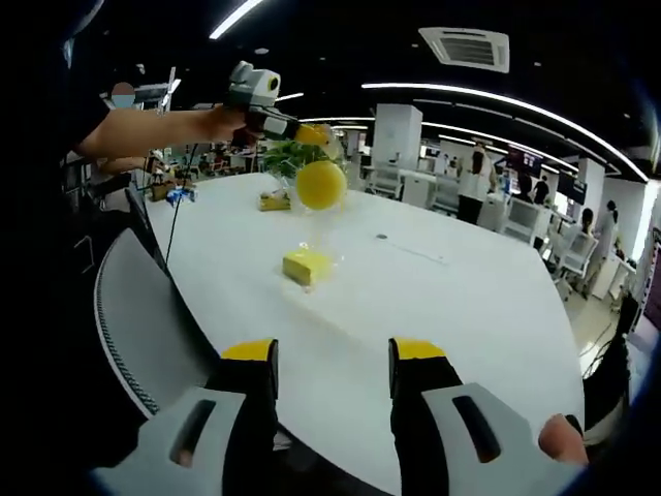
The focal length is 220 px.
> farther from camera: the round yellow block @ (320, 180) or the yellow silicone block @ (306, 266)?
That's the yellow silicone block.
